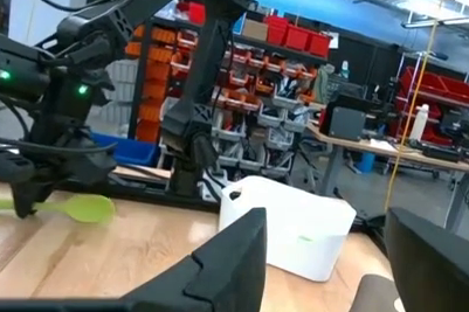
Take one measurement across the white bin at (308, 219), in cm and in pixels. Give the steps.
True span ≈ 18.5 cm
Edges: (221, 201), (342, 246)
Span in pixels = √((342 - 221)² + (246 - 201)²) = 129 px
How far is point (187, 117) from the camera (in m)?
0.609
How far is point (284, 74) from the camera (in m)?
2.238
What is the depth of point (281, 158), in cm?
240.4
